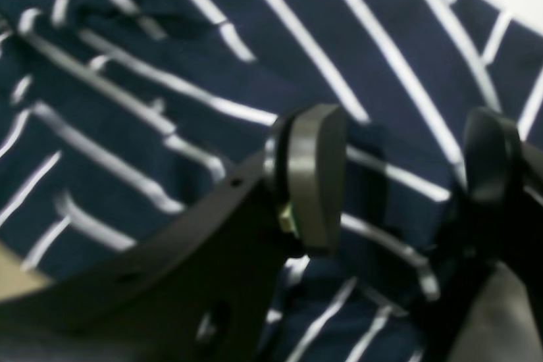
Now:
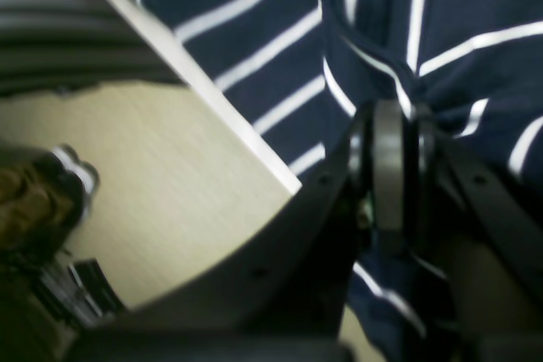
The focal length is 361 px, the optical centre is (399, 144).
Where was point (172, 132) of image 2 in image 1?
hidden
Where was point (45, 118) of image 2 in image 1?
out of view
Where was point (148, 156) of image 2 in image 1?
hidden
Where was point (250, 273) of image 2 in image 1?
on the gripper
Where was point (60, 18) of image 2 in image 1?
out of view
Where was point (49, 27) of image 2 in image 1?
out of view
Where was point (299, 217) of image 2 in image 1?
on the gripper
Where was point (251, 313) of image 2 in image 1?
on the gripper
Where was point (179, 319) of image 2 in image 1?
on the gripper
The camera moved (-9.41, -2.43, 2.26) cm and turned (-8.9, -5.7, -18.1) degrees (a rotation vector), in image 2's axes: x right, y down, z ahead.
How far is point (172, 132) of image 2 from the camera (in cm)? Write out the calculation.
In image 1: hidden, so can't triangulate
Estimated depth ≈ 106.2 cm
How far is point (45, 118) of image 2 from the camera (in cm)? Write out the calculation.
In image 1: out of view, so can't triangulate
Estimated depth ≈ 118.1 cm
